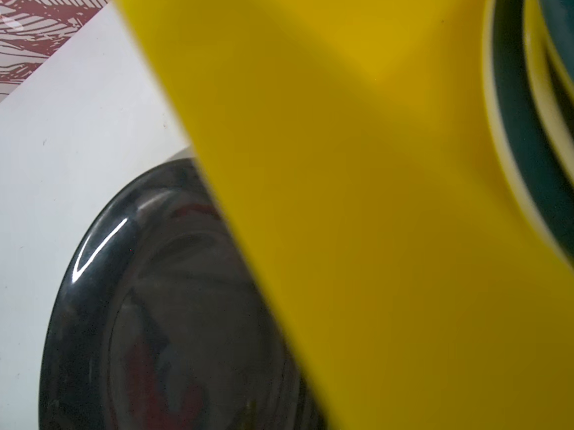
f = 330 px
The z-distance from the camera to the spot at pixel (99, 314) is 16.9 centimeters.
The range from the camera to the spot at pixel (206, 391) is 13.3 centimeters.
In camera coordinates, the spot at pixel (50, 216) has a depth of 23.9 centimeters.
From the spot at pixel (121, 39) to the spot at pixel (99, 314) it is 17.8 centimeters.
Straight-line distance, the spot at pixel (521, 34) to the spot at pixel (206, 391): 14.7 centimeters.
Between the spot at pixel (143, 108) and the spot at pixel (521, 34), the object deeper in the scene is the spot at pixel (143, 108).
